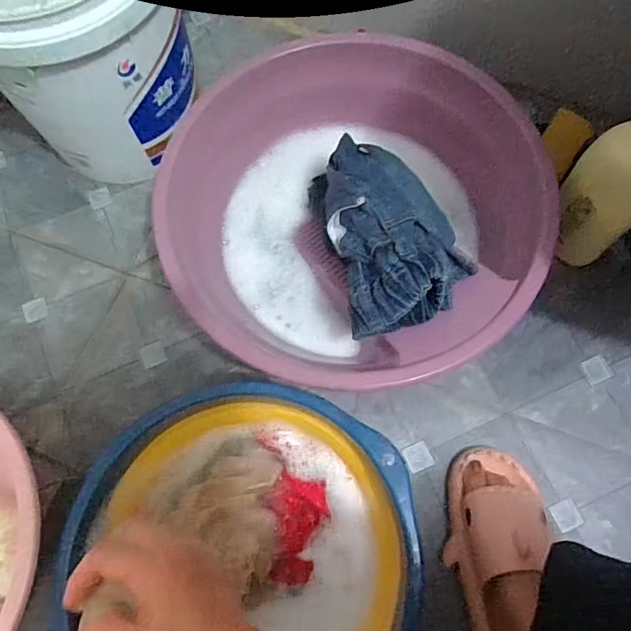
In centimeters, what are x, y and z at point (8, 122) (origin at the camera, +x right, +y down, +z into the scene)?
(-54.1, -34.0, 85.1)

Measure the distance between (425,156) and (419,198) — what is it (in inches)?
8.19

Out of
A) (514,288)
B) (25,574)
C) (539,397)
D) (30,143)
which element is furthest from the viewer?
(30,143)

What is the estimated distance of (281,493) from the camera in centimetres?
58.8

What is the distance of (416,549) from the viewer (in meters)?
0.483

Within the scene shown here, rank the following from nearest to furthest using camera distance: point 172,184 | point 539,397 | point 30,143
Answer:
point 172,184, point 539,397, point 30,143

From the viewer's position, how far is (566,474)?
65.4 centimetres

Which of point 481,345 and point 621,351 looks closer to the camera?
point 481,345

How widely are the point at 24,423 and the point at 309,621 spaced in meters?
0.457

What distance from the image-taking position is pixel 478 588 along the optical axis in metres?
0.565

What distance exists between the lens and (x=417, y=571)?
18.72 inches

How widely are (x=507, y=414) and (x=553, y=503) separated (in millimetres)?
126

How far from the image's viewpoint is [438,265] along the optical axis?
521 millimetres

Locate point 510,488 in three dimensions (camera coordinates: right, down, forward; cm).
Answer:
(24.1, 21.4, 59.7)

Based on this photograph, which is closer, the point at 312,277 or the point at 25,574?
the point at 25,574

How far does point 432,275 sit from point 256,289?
26.8 centimetres

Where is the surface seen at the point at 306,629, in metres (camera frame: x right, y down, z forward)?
(-0.010, 0.346, 0.531)

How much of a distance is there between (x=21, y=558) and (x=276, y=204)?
0.530 meters

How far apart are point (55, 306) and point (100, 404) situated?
173 millimetres

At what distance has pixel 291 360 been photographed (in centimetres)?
57.9

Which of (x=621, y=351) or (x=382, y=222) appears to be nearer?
(x=382, y=222)

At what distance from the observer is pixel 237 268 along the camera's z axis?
69.3 centimetres

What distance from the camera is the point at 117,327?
28.56 inches
